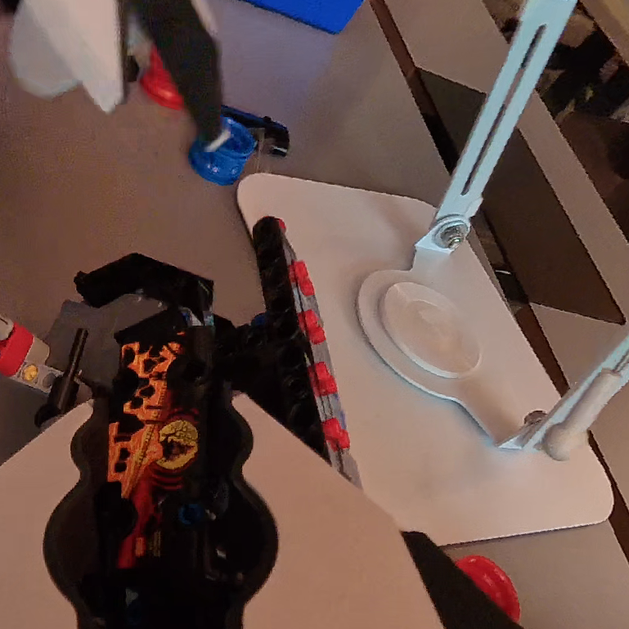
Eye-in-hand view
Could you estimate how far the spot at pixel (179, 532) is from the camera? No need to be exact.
Roughly 12 cm
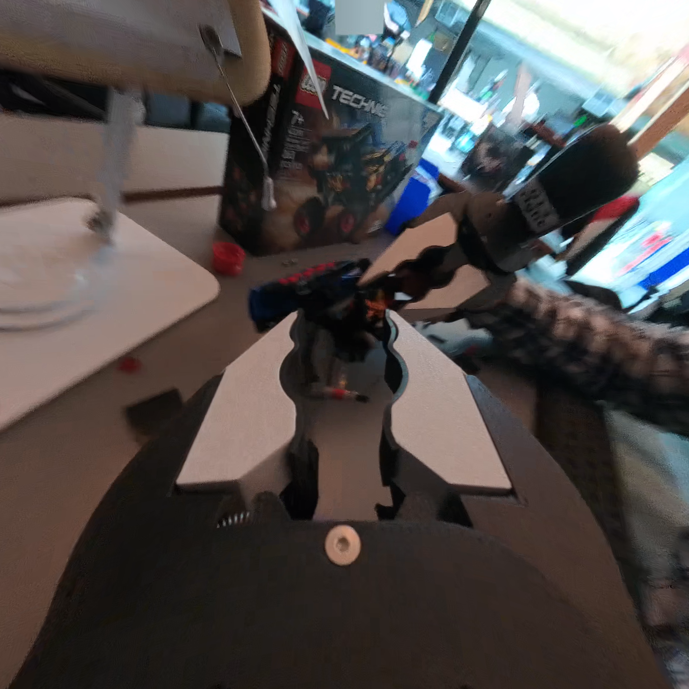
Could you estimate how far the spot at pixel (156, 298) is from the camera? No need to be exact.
Roughly 25 cm
